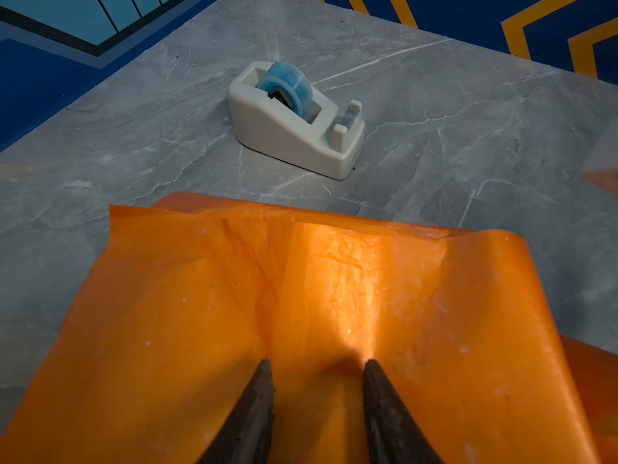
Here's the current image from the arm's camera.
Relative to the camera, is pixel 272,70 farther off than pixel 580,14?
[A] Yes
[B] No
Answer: B
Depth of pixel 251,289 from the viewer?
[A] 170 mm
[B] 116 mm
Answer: B
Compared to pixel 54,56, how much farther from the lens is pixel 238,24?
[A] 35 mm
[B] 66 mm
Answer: B
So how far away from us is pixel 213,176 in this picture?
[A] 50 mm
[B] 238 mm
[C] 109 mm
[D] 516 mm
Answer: B
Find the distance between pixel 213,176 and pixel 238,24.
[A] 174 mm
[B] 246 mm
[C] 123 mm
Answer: B
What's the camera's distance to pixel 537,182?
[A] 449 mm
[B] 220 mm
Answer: B
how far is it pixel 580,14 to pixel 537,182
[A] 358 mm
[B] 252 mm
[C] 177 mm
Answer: B
